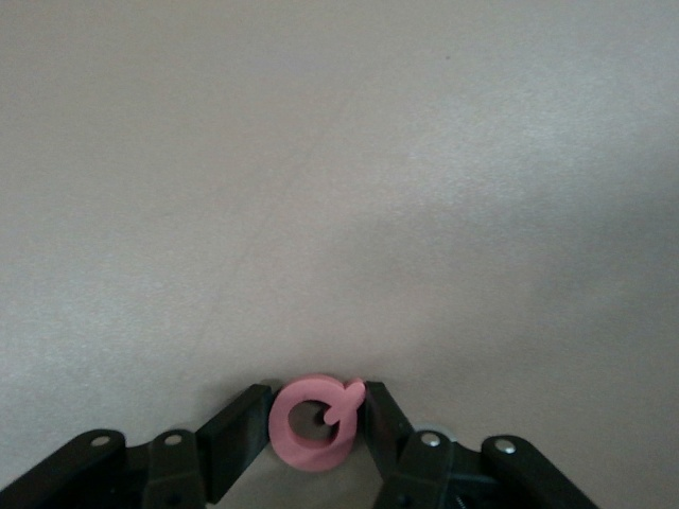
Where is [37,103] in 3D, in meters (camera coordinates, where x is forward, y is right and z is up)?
(0.158, -0.118, 0.060)

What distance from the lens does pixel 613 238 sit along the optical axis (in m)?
0.157

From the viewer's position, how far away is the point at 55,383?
0.152 m

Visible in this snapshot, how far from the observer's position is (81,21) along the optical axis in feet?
0.526

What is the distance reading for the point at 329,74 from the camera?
16.0 cm

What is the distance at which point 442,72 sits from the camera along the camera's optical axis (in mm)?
161

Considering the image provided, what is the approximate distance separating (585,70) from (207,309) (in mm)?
174

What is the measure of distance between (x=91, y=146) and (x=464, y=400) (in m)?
0.172

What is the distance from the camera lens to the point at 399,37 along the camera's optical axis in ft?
0.530

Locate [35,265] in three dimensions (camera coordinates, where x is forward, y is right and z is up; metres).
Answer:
(0.155, -0.117, -0.003)

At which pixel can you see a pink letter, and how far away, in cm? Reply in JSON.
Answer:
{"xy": [316, 420], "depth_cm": 15.2}

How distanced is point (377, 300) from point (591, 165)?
9.9 cm

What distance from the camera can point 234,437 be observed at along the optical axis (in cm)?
12.1

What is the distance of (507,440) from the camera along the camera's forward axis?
109 millimetres

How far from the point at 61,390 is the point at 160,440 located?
0.233ft
